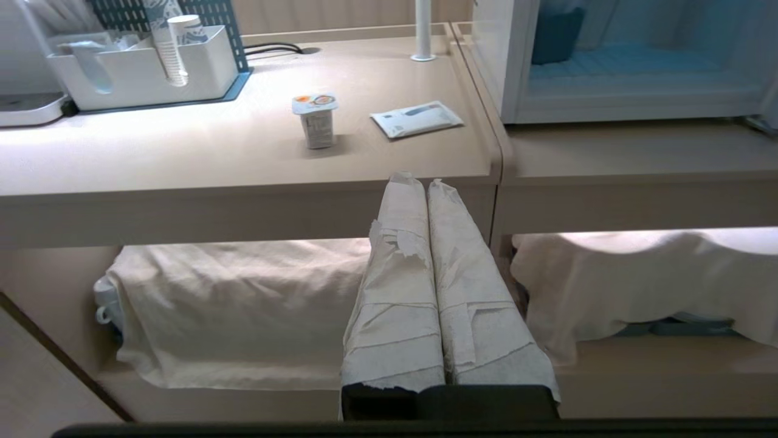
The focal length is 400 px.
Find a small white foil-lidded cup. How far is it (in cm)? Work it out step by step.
Location: (314, 105)
Opposite edges: (315, 94), (315, 148)
Span in pixels = 148 − 94 = 54 px
Real span ≈ 7.8 cm
Distance from the camera = focal length × real span ÷ span in pixels = 400 × 7.8 ÷ 54 = 57.8 cm
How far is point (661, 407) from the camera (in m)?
0.90
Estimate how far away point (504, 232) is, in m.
0.57
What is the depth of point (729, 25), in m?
0.57
